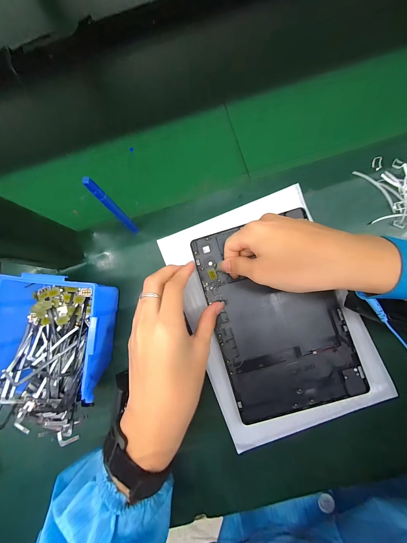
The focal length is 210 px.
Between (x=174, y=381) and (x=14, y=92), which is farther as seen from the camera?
(x=14, y=92)

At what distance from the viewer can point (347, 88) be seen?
12.74 inches

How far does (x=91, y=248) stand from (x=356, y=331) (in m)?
0.355

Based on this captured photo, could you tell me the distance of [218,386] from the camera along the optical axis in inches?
10.35

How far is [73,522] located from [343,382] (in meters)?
0.296

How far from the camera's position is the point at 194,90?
1.389 feet

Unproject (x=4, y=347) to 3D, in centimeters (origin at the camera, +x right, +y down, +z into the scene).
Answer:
(-23.2, 8.9, 24.6)

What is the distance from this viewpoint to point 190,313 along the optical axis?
10.69 inches

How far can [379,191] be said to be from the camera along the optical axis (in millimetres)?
274

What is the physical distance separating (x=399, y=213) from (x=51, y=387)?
1.527 ft

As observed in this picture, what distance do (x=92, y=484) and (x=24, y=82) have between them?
0.564 meters

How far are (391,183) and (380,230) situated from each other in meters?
0.064

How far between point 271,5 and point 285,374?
542 millimetres

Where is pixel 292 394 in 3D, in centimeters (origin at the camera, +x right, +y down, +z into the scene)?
(10.7, 14.9, 25.6)

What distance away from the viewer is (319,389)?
0.830 ft

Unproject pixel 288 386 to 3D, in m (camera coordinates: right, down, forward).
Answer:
(0.104, 0.140, 0.258)

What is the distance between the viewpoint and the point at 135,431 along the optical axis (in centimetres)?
18.6

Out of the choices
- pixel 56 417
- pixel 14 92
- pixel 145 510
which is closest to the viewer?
pixel 145 510

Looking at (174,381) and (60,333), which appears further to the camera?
(60,333)

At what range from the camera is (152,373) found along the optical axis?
186 mm

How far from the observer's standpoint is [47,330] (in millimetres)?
263

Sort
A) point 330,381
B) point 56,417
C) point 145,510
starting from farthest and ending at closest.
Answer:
point 330,381 > point 56,417 > point 145,510
